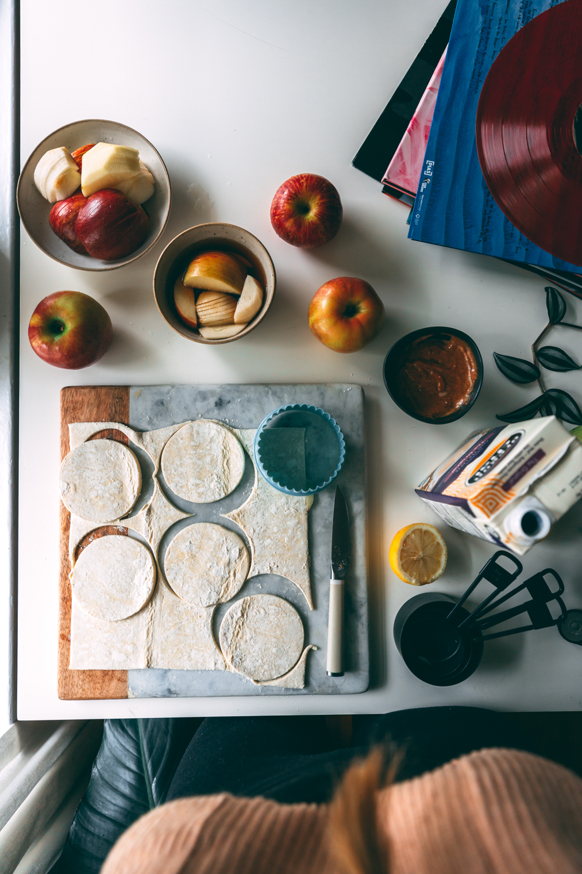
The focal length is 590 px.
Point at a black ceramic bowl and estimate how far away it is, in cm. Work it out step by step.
Location: (393, 372)
Edge pixels: (385, 358), (480, 388)
Apparent size = sqrt((480 - 385)^2 + (388 - 358)^2) = 100 px
Real size: about 10.3 cm
Distance = focal length * real size / apparent size = 590 * 10.3 / 100 = 60.8 cm
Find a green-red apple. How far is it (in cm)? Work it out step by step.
Location: (70, 329)
Edge pixels: (30, 324), (112, 336)
Apparent size = sqrt((112 - 30)^2 + (336 - 324)^2) = 83 px
Real size: about 8.2 cm
Distance = focal length * real size / apparent size = 590 * 8.2 / 83 = 58.3 cm
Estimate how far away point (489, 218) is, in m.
0.60
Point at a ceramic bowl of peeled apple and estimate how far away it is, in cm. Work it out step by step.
Location: (93, 196)
Edge pixels: (16, 198), (170, 192)
Apparent size = sqrt((170 - 16)^2 + (198 - 192)^2) = 154 px
Real size: about 15.5 cm
Distance = focal length * real size / apparent size = 590 * 15.5 / 154 = 59.4 cm
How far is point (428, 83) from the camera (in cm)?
61.6
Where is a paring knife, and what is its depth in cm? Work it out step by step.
Location: (337, 584)
Edge pixels: (334, 675), (340, 489)
Apparent size = sqrt((340 - 334)^2 + (675 - 489)^2) = 186 px
Real size: about 19.0 cm
Distance = focal length * real size / apparent size = 590 * 19.0 / 186 = 60.3 cm
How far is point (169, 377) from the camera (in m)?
0.64
